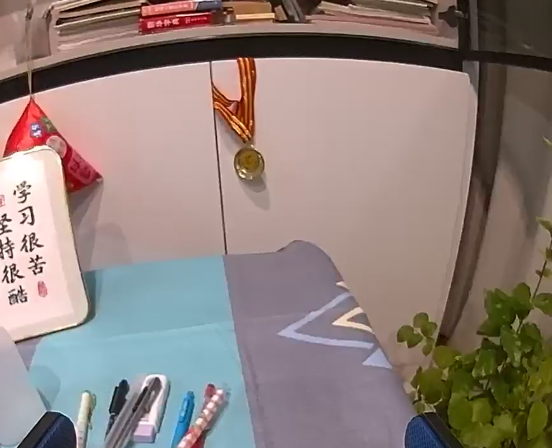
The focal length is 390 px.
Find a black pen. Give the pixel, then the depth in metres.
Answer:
[115, 407], 0.316 metres

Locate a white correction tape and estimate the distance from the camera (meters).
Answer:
(152, 407), 0.309 meters

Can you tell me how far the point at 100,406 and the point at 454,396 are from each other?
419 mm

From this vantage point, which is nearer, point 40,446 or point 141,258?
point 40,446

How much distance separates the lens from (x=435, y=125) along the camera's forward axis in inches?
29.17

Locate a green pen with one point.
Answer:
(80, 442)

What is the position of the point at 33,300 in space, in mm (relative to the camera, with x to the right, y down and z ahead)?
(-304, 86, 421)

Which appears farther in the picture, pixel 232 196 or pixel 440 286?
pixel 440 286

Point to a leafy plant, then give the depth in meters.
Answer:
(551, 362), 0.462 meters

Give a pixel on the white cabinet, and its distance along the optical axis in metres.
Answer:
(347, 171), 0.762 metres

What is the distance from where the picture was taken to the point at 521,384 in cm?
46.1

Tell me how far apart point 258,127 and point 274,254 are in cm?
24.8

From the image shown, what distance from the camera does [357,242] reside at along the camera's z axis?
2.695 ft

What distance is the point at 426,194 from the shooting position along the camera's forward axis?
795mm

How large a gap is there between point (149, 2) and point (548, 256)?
83.4 centimetres

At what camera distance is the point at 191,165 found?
0.73 meters

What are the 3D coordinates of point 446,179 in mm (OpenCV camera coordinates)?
(363, -108, 786)

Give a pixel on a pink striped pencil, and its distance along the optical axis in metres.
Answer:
(189, 439), 0.276 metres

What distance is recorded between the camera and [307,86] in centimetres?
69.3

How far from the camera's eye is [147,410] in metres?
0.30

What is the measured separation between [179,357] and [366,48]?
0.64 m

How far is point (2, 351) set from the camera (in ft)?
0.86

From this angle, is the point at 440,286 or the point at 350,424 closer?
the point at 350,424
